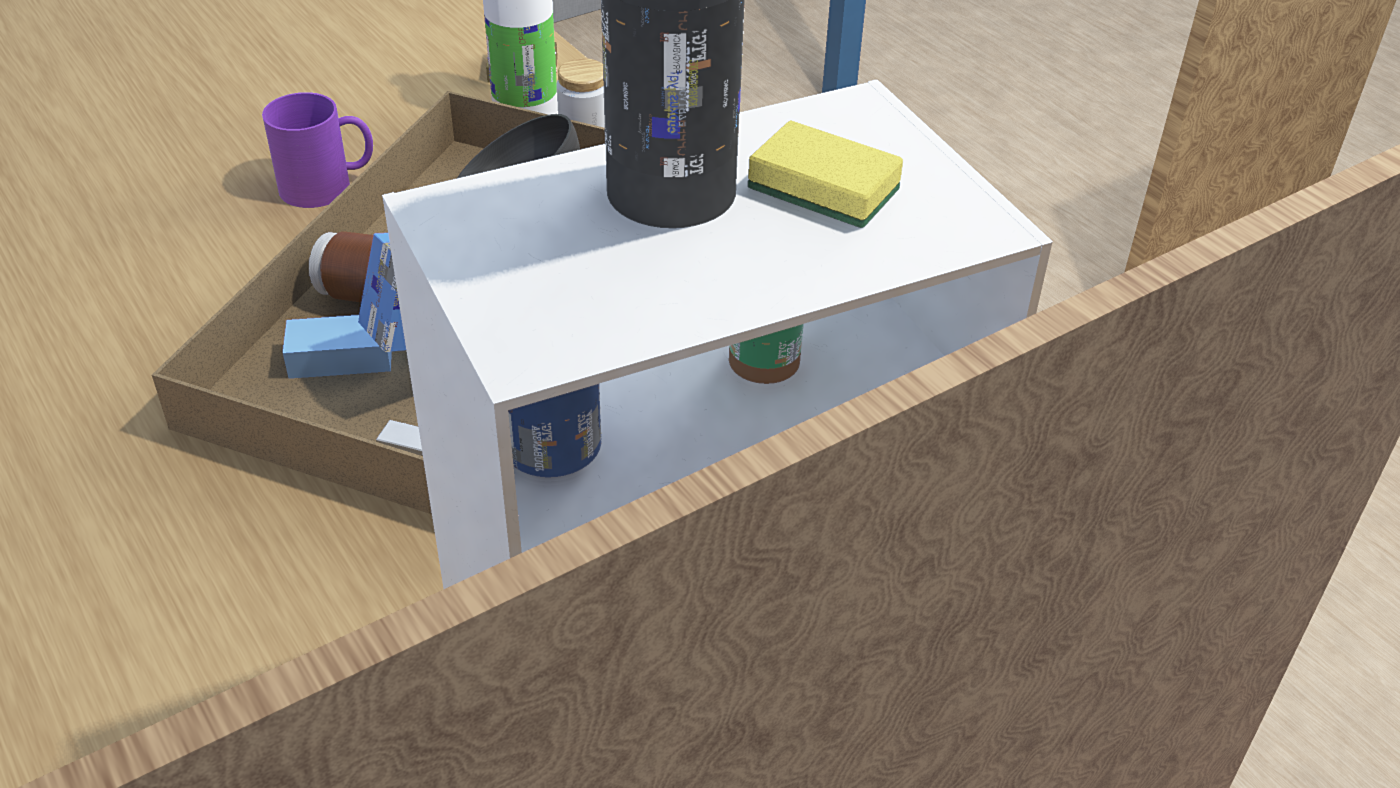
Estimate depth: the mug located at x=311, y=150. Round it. 172 centimetres
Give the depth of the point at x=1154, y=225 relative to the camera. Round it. 253 centimetres
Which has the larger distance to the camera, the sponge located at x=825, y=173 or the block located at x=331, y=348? The block
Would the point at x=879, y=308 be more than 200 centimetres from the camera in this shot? No
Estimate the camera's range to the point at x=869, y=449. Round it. 69 centimetres
